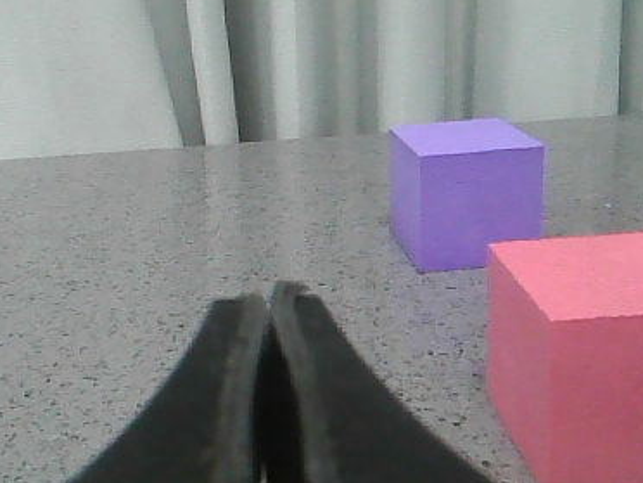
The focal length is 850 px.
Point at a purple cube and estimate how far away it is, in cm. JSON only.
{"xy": [464, 177], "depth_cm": 40.4}
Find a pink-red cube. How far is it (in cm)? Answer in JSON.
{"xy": [621, 362], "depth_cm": 24.4}
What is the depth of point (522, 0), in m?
0.67
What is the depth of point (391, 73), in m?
0.68
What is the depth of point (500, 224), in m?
0.41
